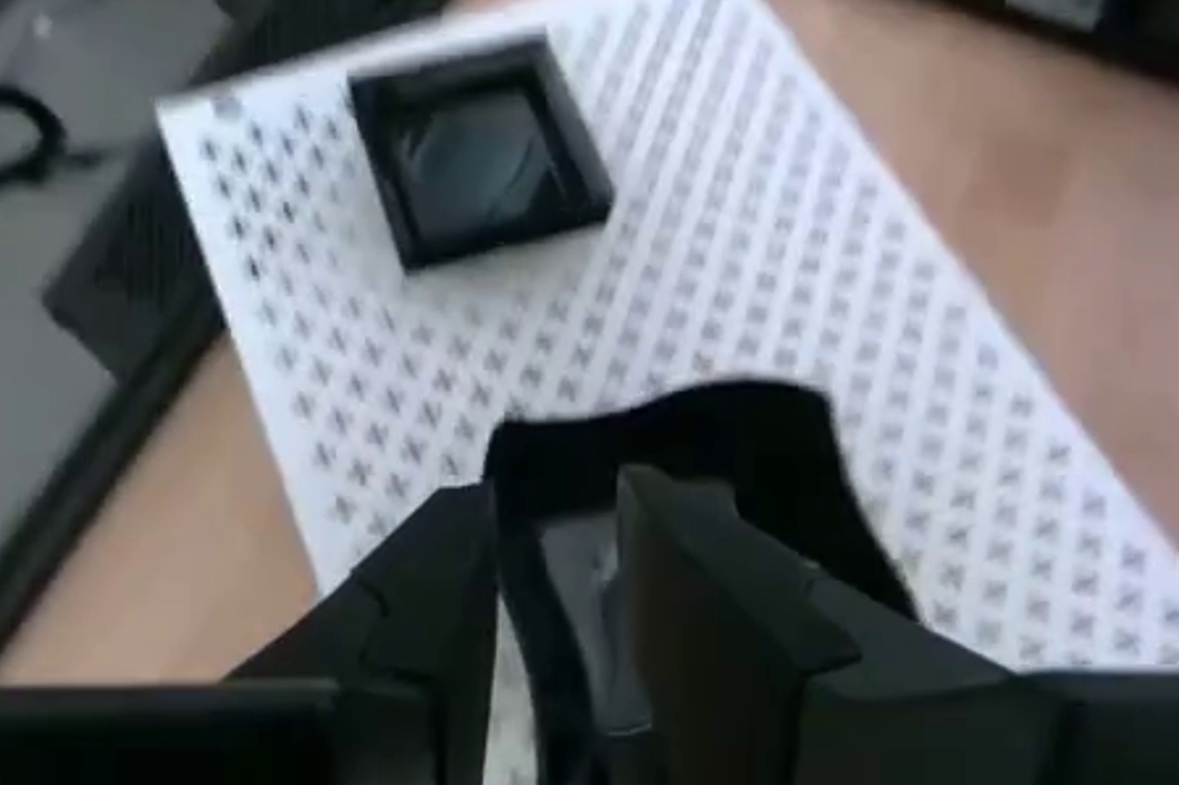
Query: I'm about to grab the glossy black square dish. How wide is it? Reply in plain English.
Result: Approximately 2.5 inches.
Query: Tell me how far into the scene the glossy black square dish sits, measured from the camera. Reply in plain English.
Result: Roughly 10.1 inches.
